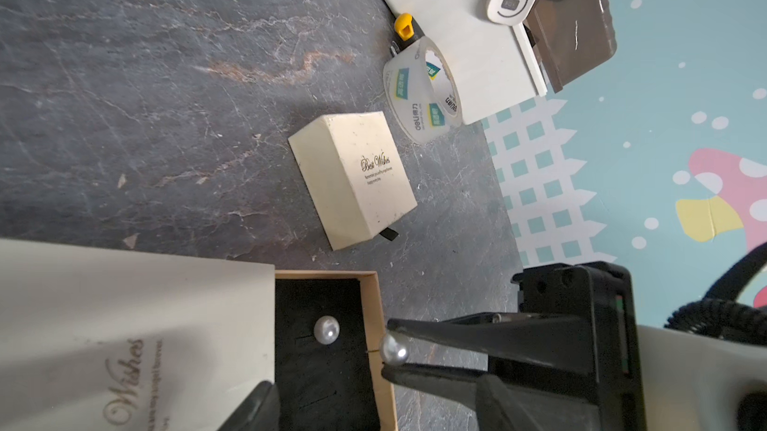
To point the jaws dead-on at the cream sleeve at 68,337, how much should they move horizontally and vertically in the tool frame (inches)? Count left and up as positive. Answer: [3.2, 0.9]
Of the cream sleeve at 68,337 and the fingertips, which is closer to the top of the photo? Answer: the cream sleeve at 68,337
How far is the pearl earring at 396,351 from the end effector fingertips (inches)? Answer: 1.4
